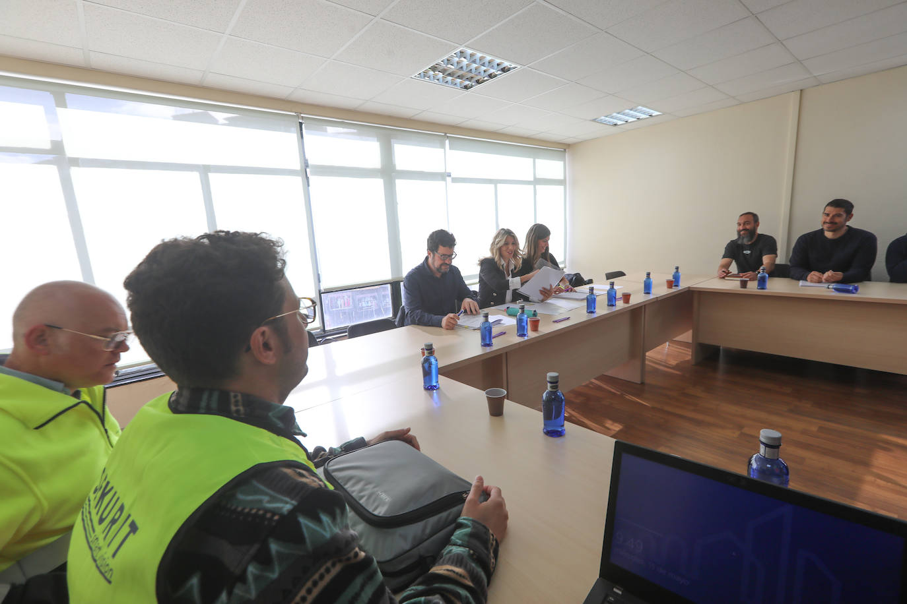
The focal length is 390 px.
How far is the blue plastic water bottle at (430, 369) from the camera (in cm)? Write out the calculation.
Edges: (427, 342), (431, 390)
Actual size ≈ 20.3 cm
Size in the image = sqrt((431 - 427)^2 + (390 - 342)^2) = 48 px
Depth = focal length * actual size / size in the image = 390 * 20.3 / 48 = 164.9 cm
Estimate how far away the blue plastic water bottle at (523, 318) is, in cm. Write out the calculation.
Edges: (522, 303), (522, 337)
Actual size ≈ 20.4 cm
Size in the image = 337 - 303 = 34 px
Depth = focal length * actual size / size in the image = 390 * 20.4 / 34 = 234.0 cm
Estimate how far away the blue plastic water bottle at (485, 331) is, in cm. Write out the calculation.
Edges: (485, 311), (486, 347)
Actual size ≈ 19.4 cm
Size in the image = sqrt((486 - 485)^2 + (347 - 311)^2) = 36 px
Depth = focal length * actual size / size in the image = 390 * 19.4 / 36 = 210.2 cm
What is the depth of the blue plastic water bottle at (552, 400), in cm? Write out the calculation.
Edges: (552, 371), (553, 437)
Actual size ≈ 20.5 cm
Size in the image = sqrt((553 - 552)^2 + (437 - 371)^2) = 66 px
Depth = focal length * actual size / size in the image = 390 * 20.5 / 66 = 121.1 cm
